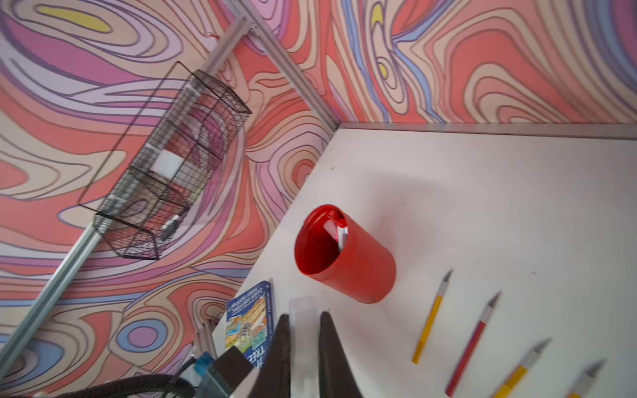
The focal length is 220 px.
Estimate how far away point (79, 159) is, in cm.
46.3
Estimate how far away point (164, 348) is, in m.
0.65
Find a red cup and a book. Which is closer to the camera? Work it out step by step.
Red cup: pixel (357, 271), depth ≈ 31.5 cm
Book: pixel (250, 322), depth ≈ 52.8 cm
Compare the depths: 31.5 < 52.8
Answer: red cup
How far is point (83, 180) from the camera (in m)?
0.47
